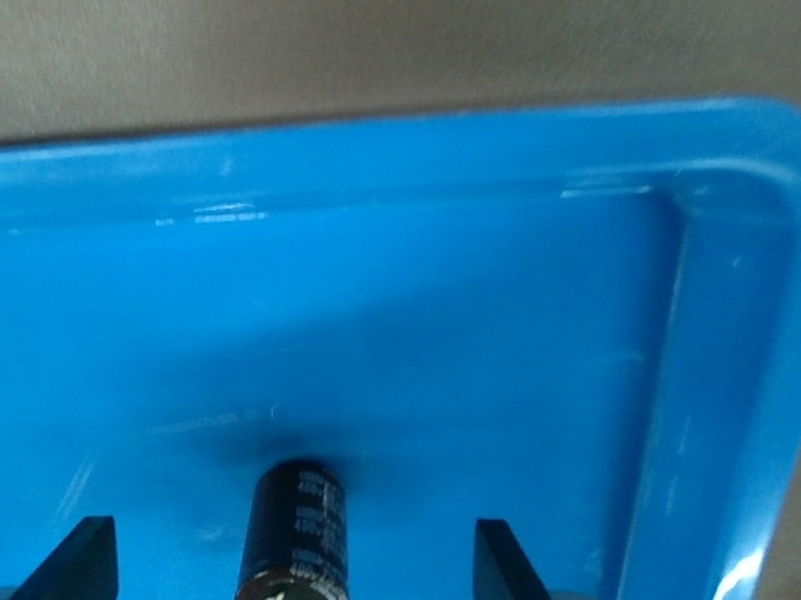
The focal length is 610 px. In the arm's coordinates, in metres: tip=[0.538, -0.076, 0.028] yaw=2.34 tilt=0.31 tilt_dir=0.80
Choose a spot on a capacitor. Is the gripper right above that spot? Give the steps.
Capacitor: pixel (296, 552)
Going straight down, the gripper lands at: (294, 552)
Error right in the image: about 0.001 m
Error up in the image: about 0.009 m
Image right, in the arm's axes = (cos(yaw), sin(yaw)) = (cos(2.34), sin(2.34)) = (-0.696, 0.718)
Image up, in the arm's axes = (-sin(yaw), cos(yaw)) = (-0.718, -0.696)
Move = error right * image right + error up * image up = 0.001 * (-0.696, 0.718) + 0.009 * (-0.718, -0.696) = (-0.007, -0.006) m
New position = tip + move = (0.538, -0.076) + (-0.007, -0.006) = (0.531, -0.082) m
Distance to move = sqrt((-0.007)^2 + (-0.006)^2) = 0.009 m
Lined up (within 0.02 m)? 0.009 < 0.02, so yes
